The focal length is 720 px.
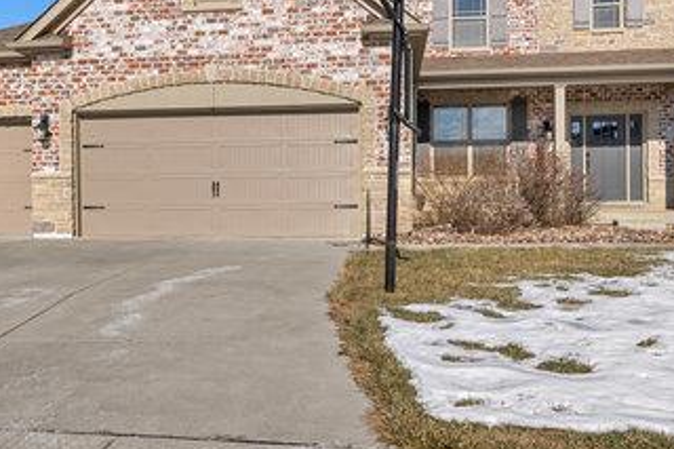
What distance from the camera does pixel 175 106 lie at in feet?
45.2

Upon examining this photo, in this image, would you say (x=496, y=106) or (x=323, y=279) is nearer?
(x=323, y=279)

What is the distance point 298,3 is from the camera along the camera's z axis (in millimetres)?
13484

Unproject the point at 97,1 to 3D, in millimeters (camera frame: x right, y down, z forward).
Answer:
(-4732, -4415, 13938)

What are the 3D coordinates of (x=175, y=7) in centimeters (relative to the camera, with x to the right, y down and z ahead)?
(-314, -421, 1377)

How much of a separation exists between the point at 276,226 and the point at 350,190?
1.55 metres

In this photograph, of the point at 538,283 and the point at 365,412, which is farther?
the point at 538,283

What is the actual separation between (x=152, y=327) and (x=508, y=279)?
427 centimetres

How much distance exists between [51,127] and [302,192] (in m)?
5.24

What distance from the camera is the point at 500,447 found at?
3448 millimetres

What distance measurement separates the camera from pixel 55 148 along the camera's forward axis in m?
14.1

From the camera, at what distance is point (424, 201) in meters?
15.9

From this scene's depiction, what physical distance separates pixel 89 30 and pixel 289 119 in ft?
14.4

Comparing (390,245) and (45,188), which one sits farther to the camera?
(45,188)

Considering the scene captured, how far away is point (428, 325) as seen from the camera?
6.09 m

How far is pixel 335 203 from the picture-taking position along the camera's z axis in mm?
13618

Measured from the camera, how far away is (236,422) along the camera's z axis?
3.89 meters

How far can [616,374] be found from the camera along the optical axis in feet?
15.4

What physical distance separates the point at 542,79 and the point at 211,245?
8925 millimetres

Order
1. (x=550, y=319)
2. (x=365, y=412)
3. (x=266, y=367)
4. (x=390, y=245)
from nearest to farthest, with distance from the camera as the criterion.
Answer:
(x=365, y=412), (x=266, y=367), (x=550, y=319), (x=390, y=245)

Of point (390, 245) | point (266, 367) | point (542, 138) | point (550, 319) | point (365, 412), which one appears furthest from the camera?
point (542, 138)

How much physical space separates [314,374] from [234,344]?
1013mm

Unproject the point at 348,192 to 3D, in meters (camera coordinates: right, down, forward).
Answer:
(0.20, -0.60, 13.59)
